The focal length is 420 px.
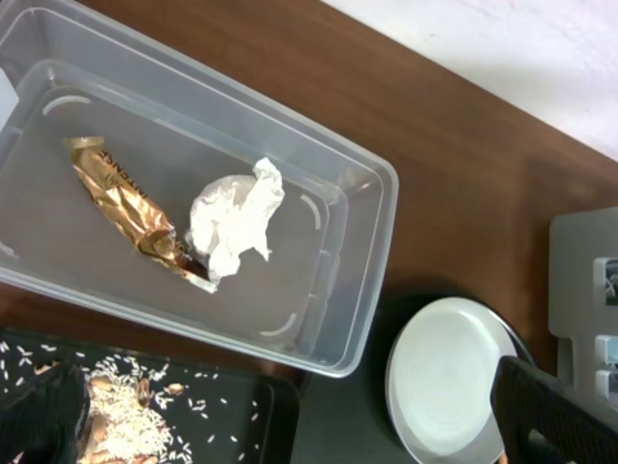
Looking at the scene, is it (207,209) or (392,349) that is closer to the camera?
(207,209)

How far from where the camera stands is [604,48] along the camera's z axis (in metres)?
0.50

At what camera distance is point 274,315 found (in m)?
0.40

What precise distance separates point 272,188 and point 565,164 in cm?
51.1

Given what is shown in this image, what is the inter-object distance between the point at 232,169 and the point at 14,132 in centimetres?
18.5

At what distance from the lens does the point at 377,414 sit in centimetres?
43.5

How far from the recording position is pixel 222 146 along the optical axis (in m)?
0.41

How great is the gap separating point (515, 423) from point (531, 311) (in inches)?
21.25

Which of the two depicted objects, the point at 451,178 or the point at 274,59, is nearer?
the point at 274,59

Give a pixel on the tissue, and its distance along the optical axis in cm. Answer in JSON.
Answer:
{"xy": [234, 221], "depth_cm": 35.7}

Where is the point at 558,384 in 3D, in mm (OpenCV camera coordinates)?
(46, 28, 79)

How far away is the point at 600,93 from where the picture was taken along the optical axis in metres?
0.57

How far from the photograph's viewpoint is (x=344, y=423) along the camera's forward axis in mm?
418

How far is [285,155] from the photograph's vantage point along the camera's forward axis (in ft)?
1.34

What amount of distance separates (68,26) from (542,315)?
2.027 ft

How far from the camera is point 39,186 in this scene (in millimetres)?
335

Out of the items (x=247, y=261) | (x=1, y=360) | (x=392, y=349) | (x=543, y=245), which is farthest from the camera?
(x=543, y=245)

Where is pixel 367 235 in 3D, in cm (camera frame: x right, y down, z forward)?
(5.2, 0.3, 37.5)
